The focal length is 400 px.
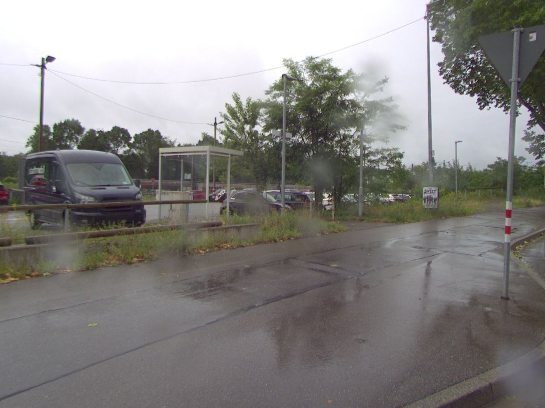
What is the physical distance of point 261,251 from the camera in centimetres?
896

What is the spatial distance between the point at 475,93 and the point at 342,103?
27.5 meters

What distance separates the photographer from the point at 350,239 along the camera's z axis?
9666 millimetres

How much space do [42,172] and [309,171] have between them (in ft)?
34.4

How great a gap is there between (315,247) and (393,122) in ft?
39.9

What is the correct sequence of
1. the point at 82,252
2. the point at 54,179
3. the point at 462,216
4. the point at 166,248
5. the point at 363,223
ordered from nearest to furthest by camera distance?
the point at 82,252, the point at 166,248, the point at 54,179, the point at 363,223, the point at 462,216

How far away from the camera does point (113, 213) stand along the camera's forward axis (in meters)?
10.3

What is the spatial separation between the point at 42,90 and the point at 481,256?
976 inches

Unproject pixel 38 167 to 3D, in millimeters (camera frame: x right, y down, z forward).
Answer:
(-7122, -1056, 12069)

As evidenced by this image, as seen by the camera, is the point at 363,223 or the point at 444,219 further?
the point at 444,219

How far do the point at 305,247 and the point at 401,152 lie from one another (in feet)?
39.7

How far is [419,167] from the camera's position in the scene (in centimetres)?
4426

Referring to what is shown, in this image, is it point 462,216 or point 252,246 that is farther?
point 462,216

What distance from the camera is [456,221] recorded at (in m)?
14.5

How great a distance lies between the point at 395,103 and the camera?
647 inches

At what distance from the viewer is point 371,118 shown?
20.0 metres

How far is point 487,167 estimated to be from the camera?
49525mm

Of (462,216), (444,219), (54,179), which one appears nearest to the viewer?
(54,179)

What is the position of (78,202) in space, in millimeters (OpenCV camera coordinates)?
(-4902, -22, 10069)

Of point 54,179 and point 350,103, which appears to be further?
point 350,103

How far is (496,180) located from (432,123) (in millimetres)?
28399

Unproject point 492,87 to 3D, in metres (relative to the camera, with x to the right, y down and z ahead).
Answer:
(21.46, -10.92, 39.24)

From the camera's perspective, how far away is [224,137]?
54.5 ft
